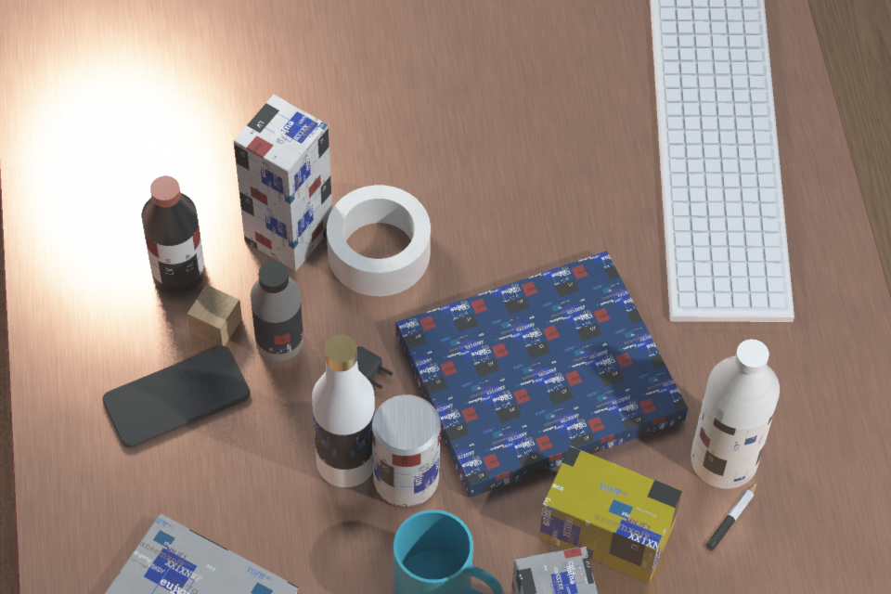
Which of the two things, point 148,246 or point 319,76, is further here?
point 319,76

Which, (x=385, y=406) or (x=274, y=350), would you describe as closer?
(x=385, y=406)

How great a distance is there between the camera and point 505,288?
7.762 feet

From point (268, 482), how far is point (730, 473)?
1.523 feet

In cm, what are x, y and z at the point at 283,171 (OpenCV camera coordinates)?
(-16.1, -12.5, 224.6)

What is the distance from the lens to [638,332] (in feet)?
7.680

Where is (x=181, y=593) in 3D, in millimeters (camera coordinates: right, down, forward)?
(-257, 288, 2193)

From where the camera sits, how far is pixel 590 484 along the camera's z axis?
219.3 centimetres

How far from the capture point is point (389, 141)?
249.4 centimetres

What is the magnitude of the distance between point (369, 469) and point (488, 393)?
14.6 cm

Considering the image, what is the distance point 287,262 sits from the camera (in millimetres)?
2399

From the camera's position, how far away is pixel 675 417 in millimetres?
2302

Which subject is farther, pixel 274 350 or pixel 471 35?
pixel 471 35

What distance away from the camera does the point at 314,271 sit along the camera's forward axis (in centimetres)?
240.6

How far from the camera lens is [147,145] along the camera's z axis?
2.486 m

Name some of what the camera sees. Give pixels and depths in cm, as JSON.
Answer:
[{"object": "cube", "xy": [214, 316], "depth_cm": 232.9}]

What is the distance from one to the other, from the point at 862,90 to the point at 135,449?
1475 mm

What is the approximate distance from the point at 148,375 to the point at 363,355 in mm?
223
